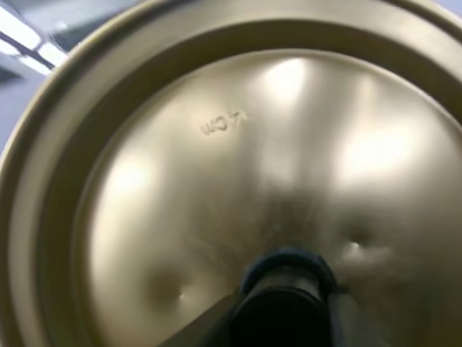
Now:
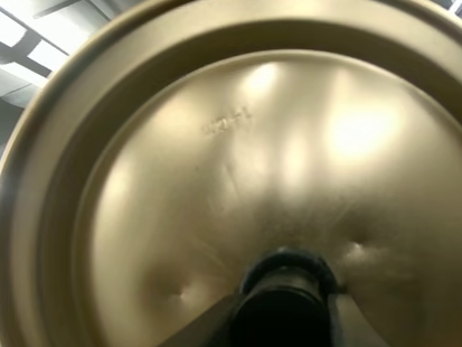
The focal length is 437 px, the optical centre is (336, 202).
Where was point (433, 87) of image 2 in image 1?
moved
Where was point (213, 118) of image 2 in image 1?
moved
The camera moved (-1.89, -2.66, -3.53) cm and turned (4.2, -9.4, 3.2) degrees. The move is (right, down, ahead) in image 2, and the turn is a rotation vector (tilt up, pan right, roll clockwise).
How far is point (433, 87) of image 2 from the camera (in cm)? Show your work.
Same point in image 1: it moved, so can't triangulate
Estimated depth ≈ 15.1 cm
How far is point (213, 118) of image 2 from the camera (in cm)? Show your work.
Same point in image 1: it moved, so can't triangulate
Estimated depth ≈ 14.9 cm
